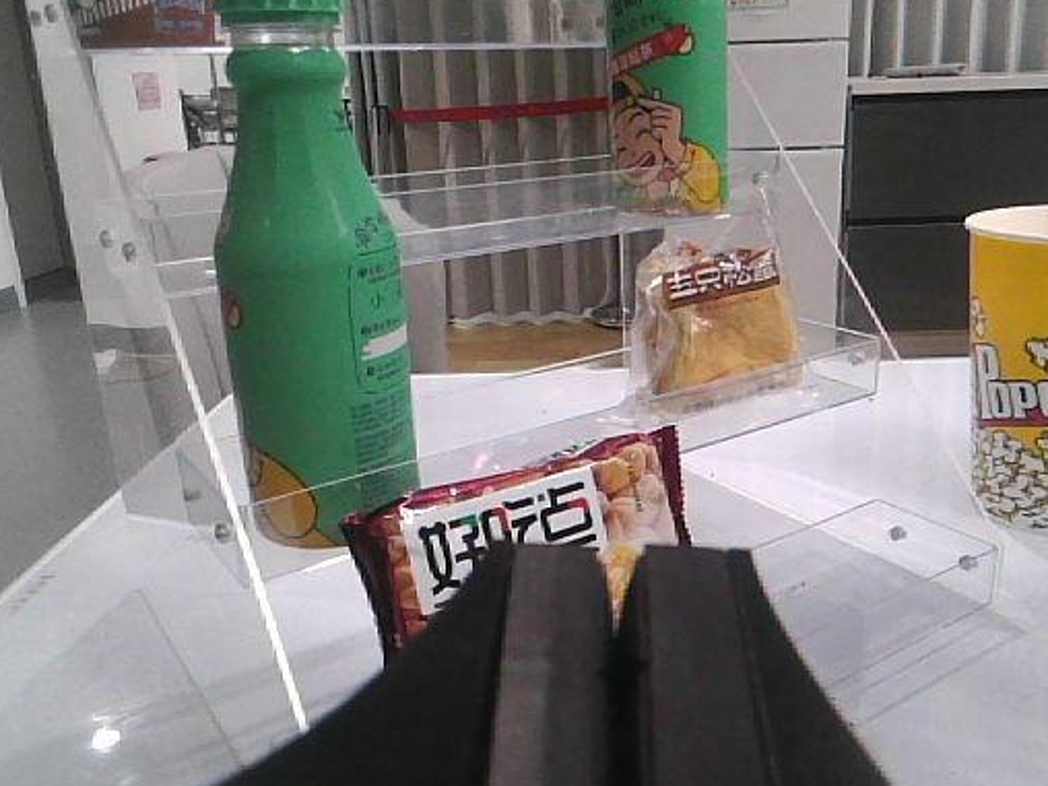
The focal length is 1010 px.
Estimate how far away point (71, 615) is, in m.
0.54
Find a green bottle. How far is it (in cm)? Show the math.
Pixel: (314, 308)
Endpoints: (218, 267), (396, 244)
Apparent span = sqrt((396 - 218)^2 + (267 - 244)^2) = 179 px
Actual span ≈ 6.2 cm
Distance from the camera = focal length * actual span / apparent span = 1010 * 6.2 / 179 = 35.0 cm
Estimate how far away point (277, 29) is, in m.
0.34
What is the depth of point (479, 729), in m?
0.08
